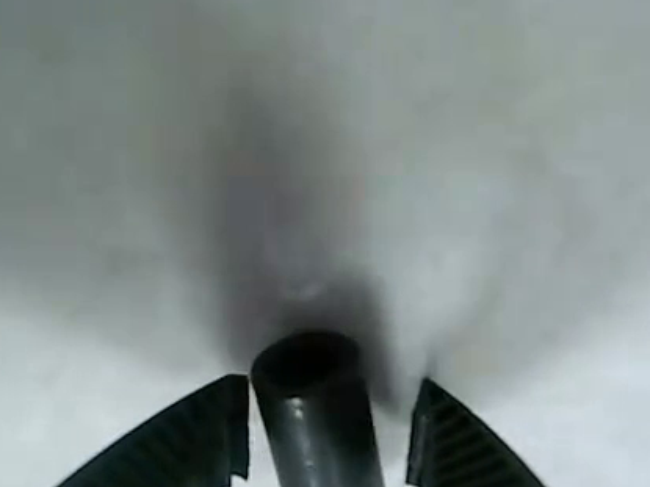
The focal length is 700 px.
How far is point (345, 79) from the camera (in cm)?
9.1
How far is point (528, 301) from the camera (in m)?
0.107
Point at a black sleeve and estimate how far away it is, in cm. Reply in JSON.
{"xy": [320, 459], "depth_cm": 11.7}
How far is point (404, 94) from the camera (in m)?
0.091
